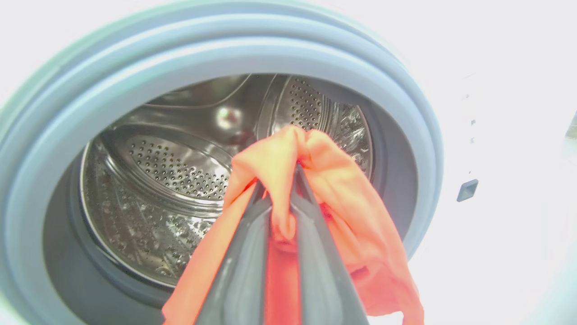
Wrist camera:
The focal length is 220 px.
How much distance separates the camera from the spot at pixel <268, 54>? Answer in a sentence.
The z-distance from the camera to the spot at pixel <268, 54> is 0.116 m.

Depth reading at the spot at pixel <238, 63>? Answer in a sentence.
From the lens, the spot at pixel <238, 63> is about 0.116 m away.

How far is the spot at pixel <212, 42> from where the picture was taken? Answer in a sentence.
The range from the camera to the spot at pixel <212, 42> is 0.108 m.

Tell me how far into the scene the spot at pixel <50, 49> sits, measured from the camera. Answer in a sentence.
Relative to the camera, the spot at pixel <50, 49> sits at a depth of 0.092 m.

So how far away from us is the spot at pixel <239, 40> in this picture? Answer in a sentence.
Seen from the camera, the spot at pixel <239, 40> lies at a depth of 0.111 m.

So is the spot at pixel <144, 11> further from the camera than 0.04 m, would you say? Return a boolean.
True

